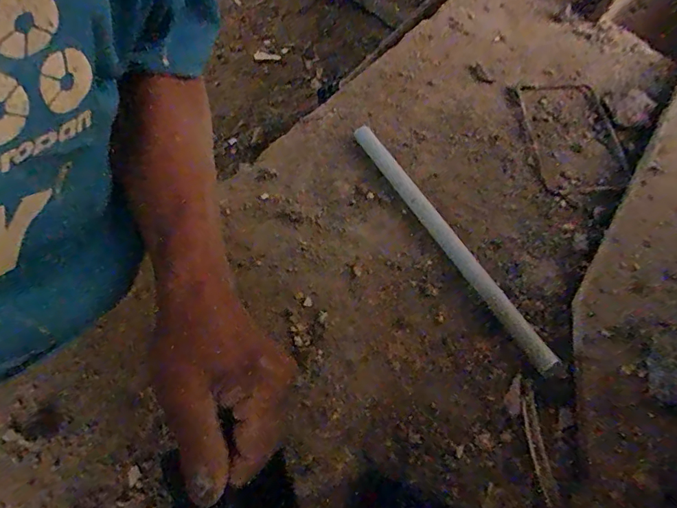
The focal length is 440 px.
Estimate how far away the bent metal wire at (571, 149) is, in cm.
47.1
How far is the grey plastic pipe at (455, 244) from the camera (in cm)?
40.6
